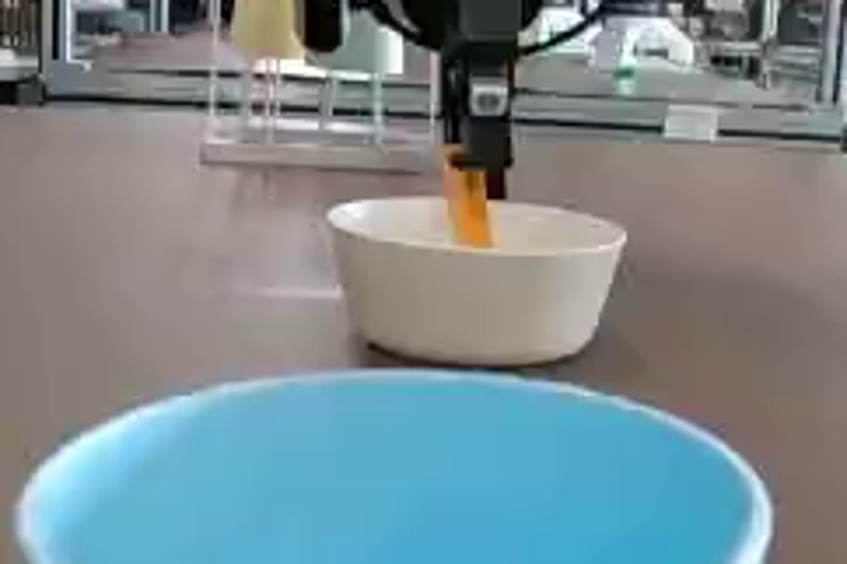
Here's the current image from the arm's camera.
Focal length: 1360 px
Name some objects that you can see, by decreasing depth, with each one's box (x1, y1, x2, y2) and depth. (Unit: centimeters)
yellow spatula: [444, 151, 494, 249]; 56.1 cm
white bowl: [329, 196, 626, 368]; 49.7 cm

